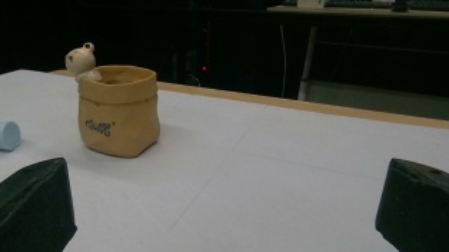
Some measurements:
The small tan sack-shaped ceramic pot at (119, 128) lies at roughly 296 mm from the camera.
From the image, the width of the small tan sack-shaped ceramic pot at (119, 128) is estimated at 76 mm.
